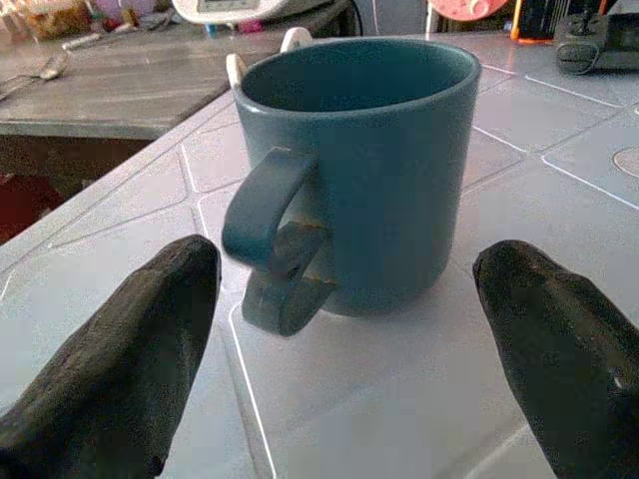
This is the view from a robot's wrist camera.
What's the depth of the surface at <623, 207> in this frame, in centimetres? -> Approx. 21.5cm.
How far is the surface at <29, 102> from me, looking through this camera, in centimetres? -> Approx. 52.3cm.
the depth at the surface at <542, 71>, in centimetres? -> Approx. 39.8cm.
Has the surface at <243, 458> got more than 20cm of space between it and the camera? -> No.
